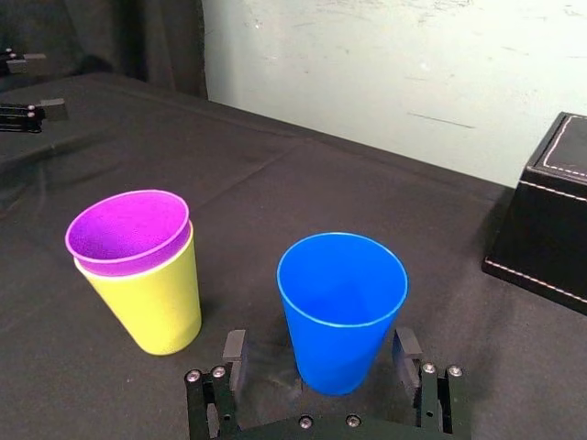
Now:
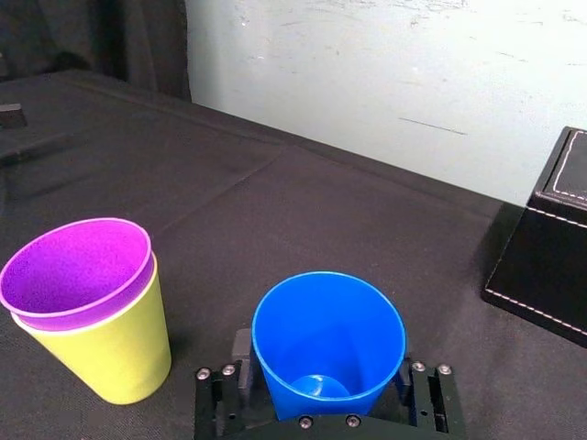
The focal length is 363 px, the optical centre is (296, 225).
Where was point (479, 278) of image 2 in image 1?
[480, 253]
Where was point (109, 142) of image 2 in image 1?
[135, 137]
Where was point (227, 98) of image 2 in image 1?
[242, 97]
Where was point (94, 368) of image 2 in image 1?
[141, 314]
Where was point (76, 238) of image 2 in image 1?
[123, 207]
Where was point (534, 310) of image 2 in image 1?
[529, 278]
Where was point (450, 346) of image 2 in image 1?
[452, 310]
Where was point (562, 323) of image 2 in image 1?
[556, 289]
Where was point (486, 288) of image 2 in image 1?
[486, 260]
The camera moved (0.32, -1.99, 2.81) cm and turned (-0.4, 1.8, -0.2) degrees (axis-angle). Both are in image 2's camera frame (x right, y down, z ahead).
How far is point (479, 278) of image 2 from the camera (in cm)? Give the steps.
In image 1: (480, 253)
Lens distortion: small
With the camera's turn undone = (480, 253) rotated by (0.4, -1.8, 0.2) degrees = (466, 251)
Disparity in y = 251 − 278 = -27 px
Pixels from centre = 251 − 225 = 26 px
Depth = (focal length × move down − pixels from centre × move ahead) ÷ disparity = (363 × (-1.99) − 26 × 2.81) ÷ (-27) = (-722.37 − 73.06) ÷ (-27) = -795.43 ÷ (-27) = 29.5 cm
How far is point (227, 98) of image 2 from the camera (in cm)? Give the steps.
In image 1: (242, 97)
Lens distortion: small
With the camera's turn undone = (242, 97) rotated by (0.4, -1.8, 0.2) degrees = (231, 93)
Disparity in y = 93 − 98 = -5 px, too small to triangulate
Depth by eye ≈ 92.8 cm
